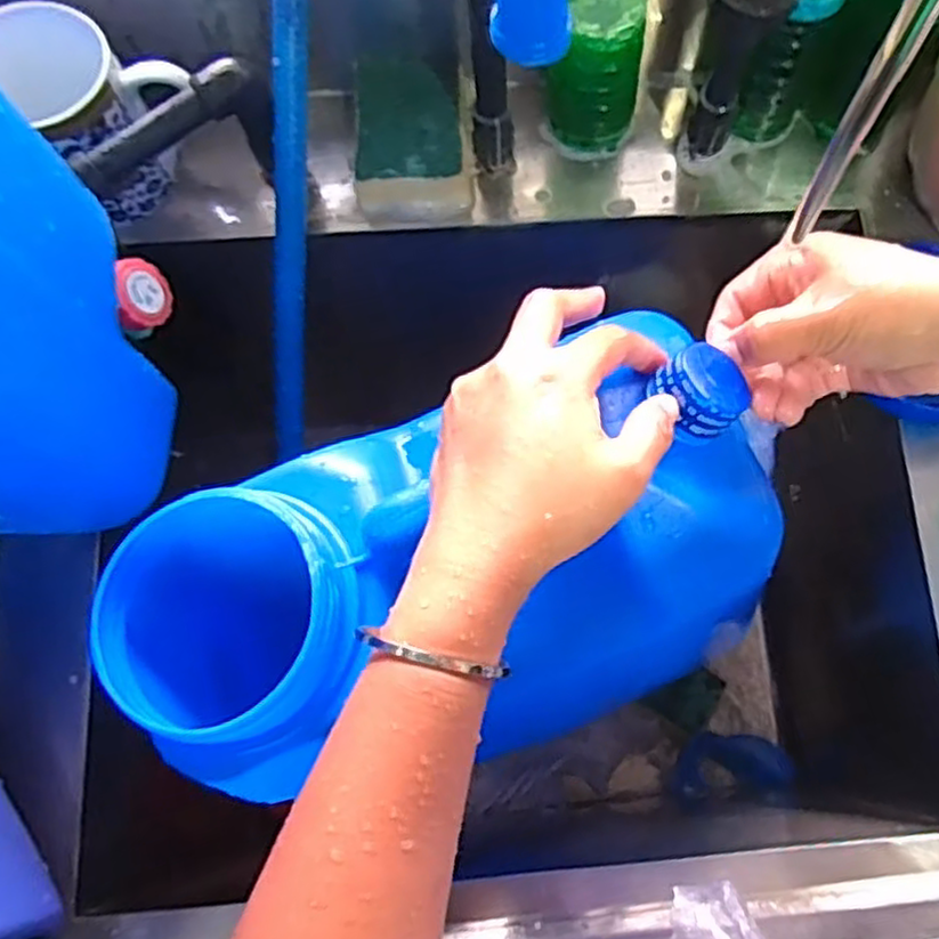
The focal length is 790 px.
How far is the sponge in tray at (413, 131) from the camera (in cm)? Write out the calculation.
Opposite edges: (413, 60), (413, 224)
Real span ≈ 11.4 cm
Apparent span = 224 - 60 = 164 px
Depth = focal length * real span / apparent span = 790 * 11.4 / 164 = 54.9 cm
